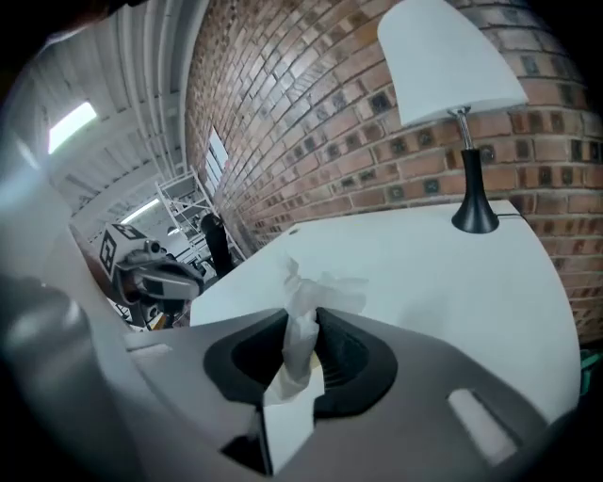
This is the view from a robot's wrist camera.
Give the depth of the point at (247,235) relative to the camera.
I'd say 158.2 centimetres.
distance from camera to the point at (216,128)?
The camera is 78.2 centimetres from the point at (216,128).
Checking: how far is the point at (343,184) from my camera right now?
It's roughly 45.9 centimetres from the lens.
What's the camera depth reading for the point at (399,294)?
16.3 centimetres, roughly.
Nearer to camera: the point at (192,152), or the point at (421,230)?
The point at (421,230) is closer to the camera.
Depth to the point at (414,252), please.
Roughly 20.8 centimetres from the viewpoint.
